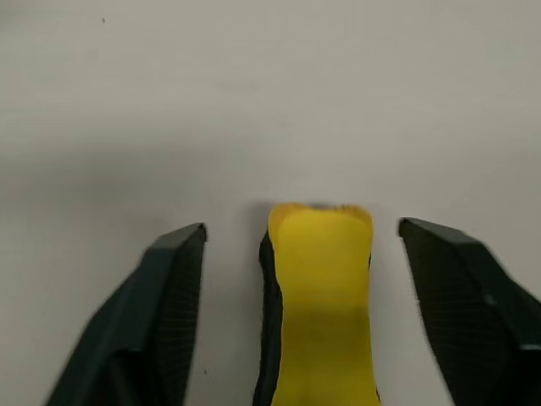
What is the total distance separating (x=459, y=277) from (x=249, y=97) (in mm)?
118

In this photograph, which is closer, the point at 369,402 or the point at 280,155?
the point at 369,402

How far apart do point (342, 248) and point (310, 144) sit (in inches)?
2.01

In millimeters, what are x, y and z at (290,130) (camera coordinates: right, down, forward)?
(8, -29, 164)

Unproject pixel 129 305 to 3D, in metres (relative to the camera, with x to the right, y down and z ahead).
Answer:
(-0.023, 0.017, 0.067)

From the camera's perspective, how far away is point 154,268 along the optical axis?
0.074 metres

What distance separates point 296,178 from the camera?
158mm

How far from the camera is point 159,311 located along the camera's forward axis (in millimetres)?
66

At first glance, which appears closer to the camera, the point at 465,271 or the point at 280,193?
the point at 465,271

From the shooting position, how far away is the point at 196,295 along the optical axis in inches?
3.62

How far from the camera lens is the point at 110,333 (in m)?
0.063

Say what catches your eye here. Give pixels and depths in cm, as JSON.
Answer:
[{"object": "eraser", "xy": [319, 314], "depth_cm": 12.2}]

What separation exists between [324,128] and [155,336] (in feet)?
0.397

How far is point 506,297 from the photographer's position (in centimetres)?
6.8

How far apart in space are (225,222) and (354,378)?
6.9 centimetres

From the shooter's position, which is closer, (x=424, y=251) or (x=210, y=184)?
(x=424, y=251)

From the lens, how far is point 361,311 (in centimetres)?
12.4

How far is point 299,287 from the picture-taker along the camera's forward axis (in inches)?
4.90
